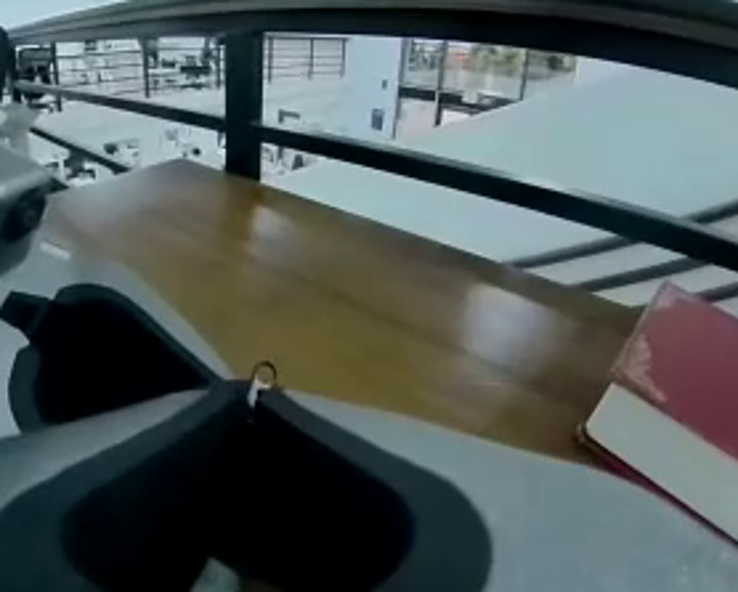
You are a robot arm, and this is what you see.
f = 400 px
depth from camera for the spot at x=497, y=439
1: 37 centimetres 2: 17 centimetres 3: 25 centimetres
3
depth from camera for the spot at x=197, y=213
1: 21 centimetres 2: 43 centimetres
2
depth from camera for the spot at x=452, y=62
1: 1093 centimetres 2: 506 centimetres 3: 744 centimetres
2
depth from camera for the spot at x=487, y=420
1: 12 centimetres 2: 26 centimetres 3: 57 centimetres 4: 122 centimetres
2
depth from camera for the spot at x=396, y=365
1: 56 centimetres 2: 29 centimetres
2
depth from camera for the spot at x=569, y=136
1: 107 centimetres 2: 259 centimetres 3: 69 centimetres 4: 166 centimetres
4
the depth at the spot at x=240, y=88?
1: 29 centimetres 2: 57 centimetres
2
Quick check: how far is the spot at x=497, y=439 from the spot at x=569, y=136?
1: 178 centimetres 2: 363 centimetres
1
